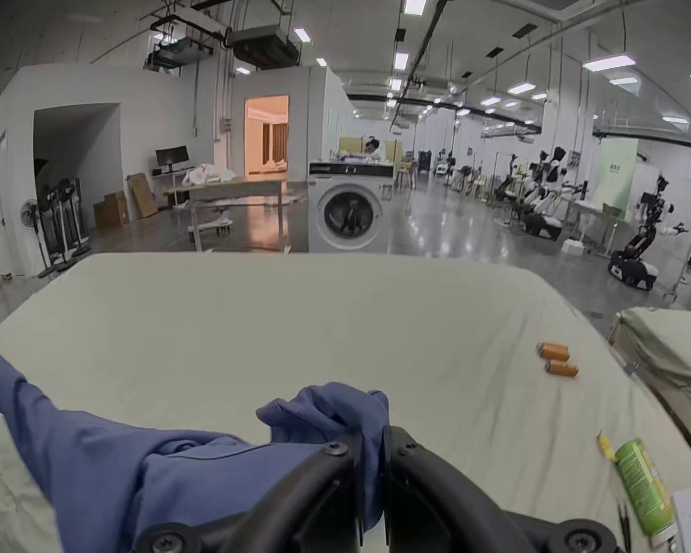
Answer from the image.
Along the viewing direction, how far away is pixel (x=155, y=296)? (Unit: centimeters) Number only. 69.7
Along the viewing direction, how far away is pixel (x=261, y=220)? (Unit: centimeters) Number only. 388.7
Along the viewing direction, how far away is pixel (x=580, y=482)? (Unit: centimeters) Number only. 21.5
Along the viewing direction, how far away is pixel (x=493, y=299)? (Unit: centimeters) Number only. 69.7
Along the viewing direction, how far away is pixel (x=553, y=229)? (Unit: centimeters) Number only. 369.6
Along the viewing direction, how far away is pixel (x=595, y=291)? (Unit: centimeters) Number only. 214.0
